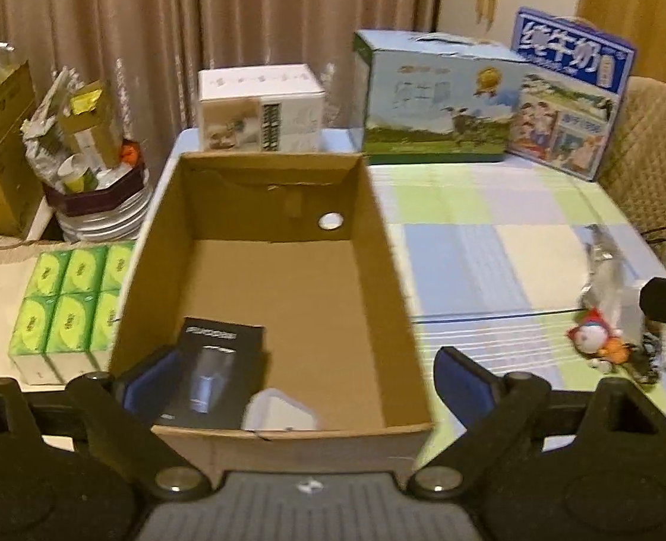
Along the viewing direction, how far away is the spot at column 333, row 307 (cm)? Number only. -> 49.0
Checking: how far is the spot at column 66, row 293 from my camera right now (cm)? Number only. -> 68.8
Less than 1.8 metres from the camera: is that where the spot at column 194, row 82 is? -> Yes.
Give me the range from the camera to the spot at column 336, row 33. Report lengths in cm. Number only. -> 141.0
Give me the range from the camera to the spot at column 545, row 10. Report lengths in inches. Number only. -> 29.7
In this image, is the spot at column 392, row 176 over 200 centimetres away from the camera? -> No.
